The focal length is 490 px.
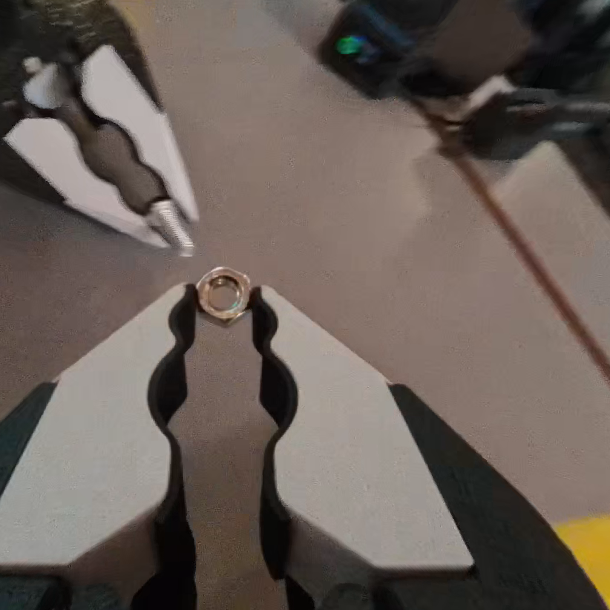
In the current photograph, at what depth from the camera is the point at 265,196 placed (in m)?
0.36

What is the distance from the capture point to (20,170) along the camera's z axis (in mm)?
227

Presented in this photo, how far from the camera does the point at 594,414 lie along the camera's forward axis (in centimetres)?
42.8

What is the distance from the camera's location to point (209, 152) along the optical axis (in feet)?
1.16

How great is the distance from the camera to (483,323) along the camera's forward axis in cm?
41.5

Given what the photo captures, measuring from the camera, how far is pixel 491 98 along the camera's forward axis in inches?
19.69

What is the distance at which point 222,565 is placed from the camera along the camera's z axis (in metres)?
0.23

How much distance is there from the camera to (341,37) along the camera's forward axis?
45.1 cm

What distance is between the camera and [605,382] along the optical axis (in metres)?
0.46
